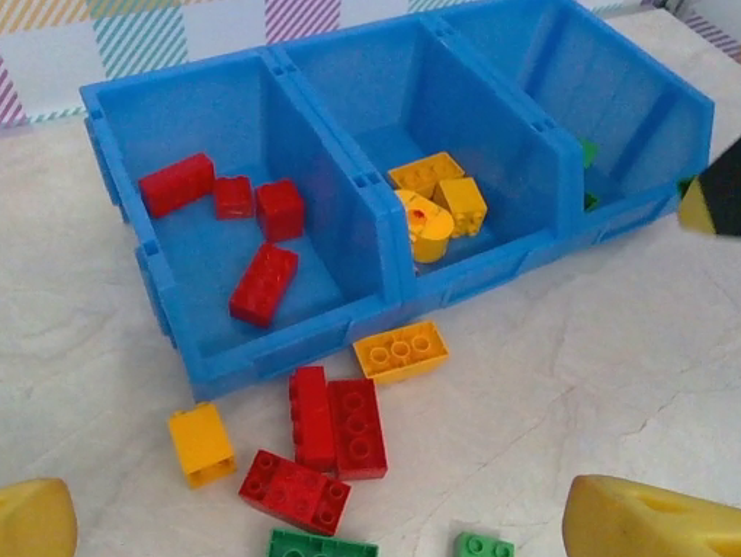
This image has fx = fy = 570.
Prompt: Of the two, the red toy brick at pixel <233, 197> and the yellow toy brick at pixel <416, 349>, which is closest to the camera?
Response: The yellow toy brick.

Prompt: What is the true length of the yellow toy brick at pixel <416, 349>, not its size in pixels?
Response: 2.5 inches.

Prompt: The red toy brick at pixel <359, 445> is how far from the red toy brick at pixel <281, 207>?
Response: 7.8 inches.

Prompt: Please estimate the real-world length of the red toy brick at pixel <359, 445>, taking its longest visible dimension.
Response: 2.6 inches.

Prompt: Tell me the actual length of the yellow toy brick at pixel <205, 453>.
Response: 1.8 inches.

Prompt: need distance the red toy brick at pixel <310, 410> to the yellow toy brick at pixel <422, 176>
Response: 9.8 inches.

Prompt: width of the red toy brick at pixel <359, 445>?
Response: 1.2 inches.

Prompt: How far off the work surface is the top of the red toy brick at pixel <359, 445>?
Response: 1.0 inches.

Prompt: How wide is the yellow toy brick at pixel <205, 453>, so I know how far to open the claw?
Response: 1.2 inches.

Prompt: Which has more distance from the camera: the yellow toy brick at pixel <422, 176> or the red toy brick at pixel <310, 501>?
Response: The yellow toy brick.

